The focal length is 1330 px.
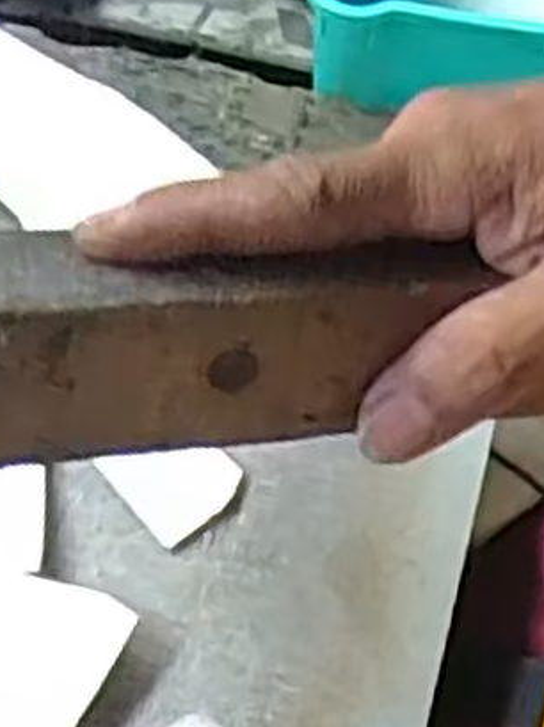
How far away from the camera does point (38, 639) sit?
1.477 ft

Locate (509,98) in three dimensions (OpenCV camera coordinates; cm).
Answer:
(5.7, -6.4, 32.3)

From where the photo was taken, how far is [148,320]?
28.2cm

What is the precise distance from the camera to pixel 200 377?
29.7 centimetres

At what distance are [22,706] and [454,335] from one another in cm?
21.9

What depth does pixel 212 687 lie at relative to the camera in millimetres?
457

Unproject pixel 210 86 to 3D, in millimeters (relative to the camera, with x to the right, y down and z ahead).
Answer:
(-28, -127, 613)

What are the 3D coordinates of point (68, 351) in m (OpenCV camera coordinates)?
(-0.043, -0.003, 0.278)

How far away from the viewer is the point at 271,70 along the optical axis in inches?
28.77

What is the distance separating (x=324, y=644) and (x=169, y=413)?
196 mm

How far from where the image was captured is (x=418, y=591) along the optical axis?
18.65 inches

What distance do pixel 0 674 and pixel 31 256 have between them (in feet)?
0.691

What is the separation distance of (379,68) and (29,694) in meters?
0.315

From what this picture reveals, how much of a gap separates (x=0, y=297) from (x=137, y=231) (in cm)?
3.5

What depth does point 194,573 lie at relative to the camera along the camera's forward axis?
47.5cm

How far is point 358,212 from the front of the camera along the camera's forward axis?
306 millimetres

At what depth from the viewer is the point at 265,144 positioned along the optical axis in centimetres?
60.0
